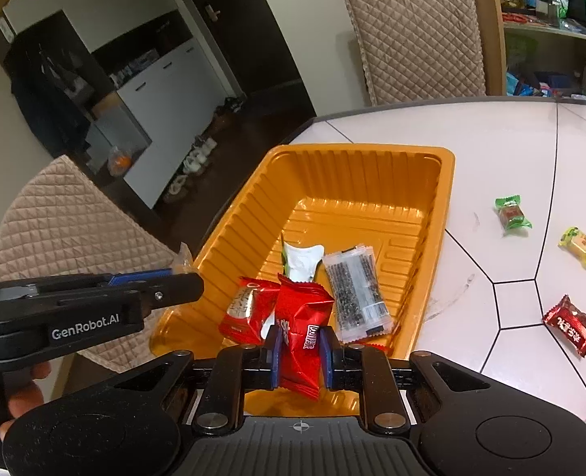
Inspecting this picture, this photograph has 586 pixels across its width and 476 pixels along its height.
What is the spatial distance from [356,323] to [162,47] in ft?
9.375

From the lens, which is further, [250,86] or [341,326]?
[250,86]

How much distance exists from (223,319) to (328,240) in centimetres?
14.0

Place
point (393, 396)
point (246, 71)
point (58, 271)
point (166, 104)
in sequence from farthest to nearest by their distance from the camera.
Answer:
1. point (246, 71)
2. point (166, 104)
3. point (58, 271)
4. point (393, 396)

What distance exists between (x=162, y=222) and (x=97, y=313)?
2.065 meters

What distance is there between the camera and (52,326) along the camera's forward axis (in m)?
0.083

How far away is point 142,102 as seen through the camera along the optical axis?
1853 millimetres

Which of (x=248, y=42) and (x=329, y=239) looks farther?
(x=248, y=42)

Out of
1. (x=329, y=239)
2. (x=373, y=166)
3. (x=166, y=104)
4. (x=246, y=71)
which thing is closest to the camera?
(x=373, y=166)

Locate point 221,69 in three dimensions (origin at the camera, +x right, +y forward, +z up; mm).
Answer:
(-721, 2653, 1713)

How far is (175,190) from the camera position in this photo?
206.2 cm

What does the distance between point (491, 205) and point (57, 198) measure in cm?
91.1

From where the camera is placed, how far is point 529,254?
227mm

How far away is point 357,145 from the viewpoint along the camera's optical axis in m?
0.309

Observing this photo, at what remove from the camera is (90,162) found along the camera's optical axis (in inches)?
69.88

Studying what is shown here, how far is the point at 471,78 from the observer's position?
0.807 m

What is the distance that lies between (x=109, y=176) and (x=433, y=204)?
2127mm

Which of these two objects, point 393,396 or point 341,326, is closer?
point 393,396

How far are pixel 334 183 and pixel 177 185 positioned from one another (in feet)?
6.536

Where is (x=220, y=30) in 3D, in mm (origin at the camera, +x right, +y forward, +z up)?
(-719, 2394, 2039)

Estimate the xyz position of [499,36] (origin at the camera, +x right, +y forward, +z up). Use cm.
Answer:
(57.5, 56.4, 59.5)

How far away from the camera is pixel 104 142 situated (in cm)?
181.7

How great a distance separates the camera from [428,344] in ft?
0.725
